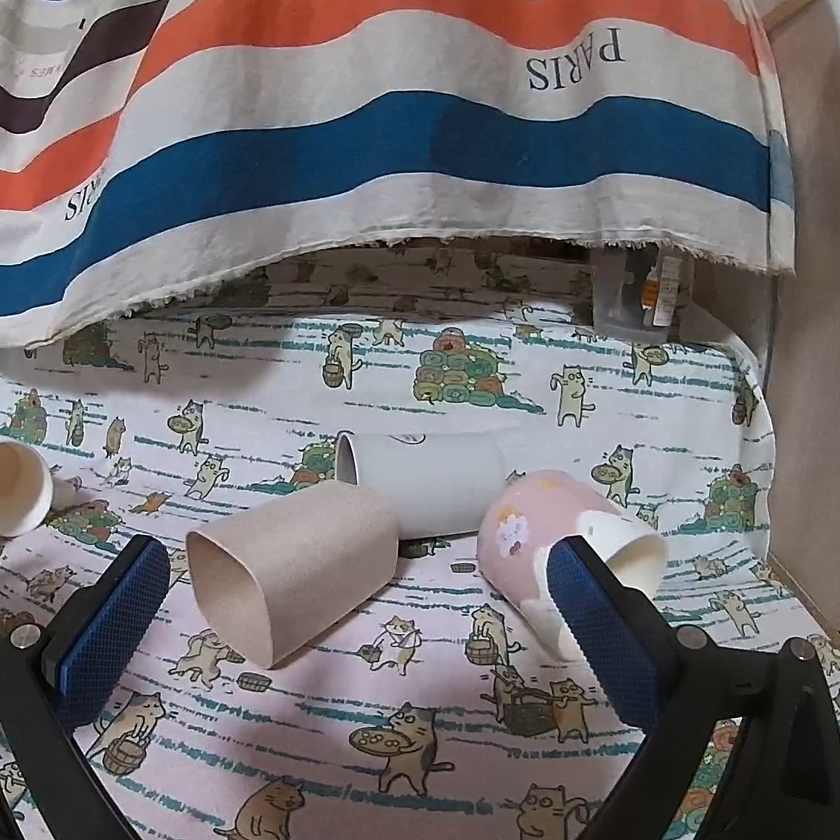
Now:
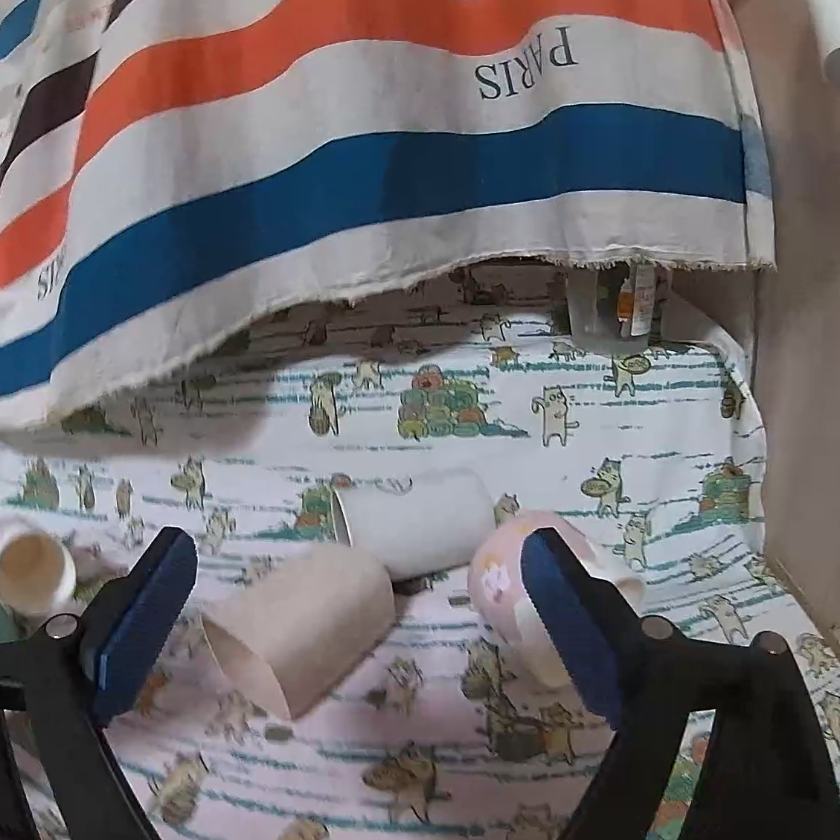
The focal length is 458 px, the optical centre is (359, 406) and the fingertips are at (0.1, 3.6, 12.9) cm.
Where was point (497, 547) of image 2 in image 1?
[515, 500]
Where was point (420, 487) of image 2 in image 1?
[434, 442]
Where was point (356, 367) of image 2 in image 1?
[378, 322]
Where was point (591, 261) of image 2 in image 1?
[623, 239]
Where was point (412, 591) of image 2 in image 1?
[413, 555]
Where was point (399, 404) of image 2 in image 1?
[417, 364]
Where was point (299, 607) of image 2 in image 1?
[298, 541]
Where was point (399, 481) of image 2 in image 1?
[412, 435]
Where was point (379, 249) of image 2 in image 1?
[421, 199]
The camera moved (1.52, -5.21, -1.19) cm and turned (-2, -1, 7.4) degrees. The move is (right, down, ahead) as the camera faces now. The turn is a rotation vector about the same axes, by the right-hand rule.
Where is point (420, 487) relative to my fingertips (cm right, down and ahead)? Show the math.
In image 1: (434, 442)
Lens distortion: small
With the camera's turn undone = (434, 442) rotated by (2, 1, -7.4) degrees = (445, 416)
Shift in y = 416 - 487 = -71 px
Pixels from centre = 416 - 406 = 10 px
Depth = (focal length * move down - pixels from centre * move ahead) / shift = (458 * (-5.21) - 10 * (-1.19)) / (-71) = (-2386.18 - (-11.9)) / (-71) = -2374.28 / (-71) = 33.4 cm
Right of the camera = (x - centre x) * depth / focal length = (420 - 359) * 33.4 / 458 = 4.4 cm
Down from the camera = (y - centre y) * depth / focal length = (487 - 406) * 33.4 / 458 = 5.9 cm
Offset = (right, down, depth) - fingertips = (4.4, 5.9, 33.4) - (0.1, 3.6, 12.9) = (4.3, 2.3, 20.5) cm
Between the fingers? no
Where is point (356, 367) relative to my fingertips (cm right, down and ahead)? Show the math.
In image 1: (378, 322)
Lens distortion: small
With the camera's turn undone = (378, 322) rotated by (2, 1, -7.4) degrees = (374, 303)
Shift in y = 303 - 367 = -64 px
Pixels from centre = 303 - 406 = -103 px
Depth = (focal length * move down - pixels from centre * move ahead) / shift = (458 * (-5.21) - (-103) * (-1.19)) / (-64) = (-2386.18 - 122.57) / (-64) = -2508.75 / (-64) = 39.2 cm
Right of the camera = (x - centre x) * depth / focal length = (356 - 359) * 39.2 / 458 = -0.3 cm
Down from the camera = (y - centre y) * depth / focal length = (367 - 406) * 39.2 / 458 = -3.3 cm
Offset = (right, down, depth) - fingertips = (-0.3, -3.3, 39.2) - (0.1, 3.6, 12.9) = (-0.4, -6.9, 26.3) cm
Between the fingers? no
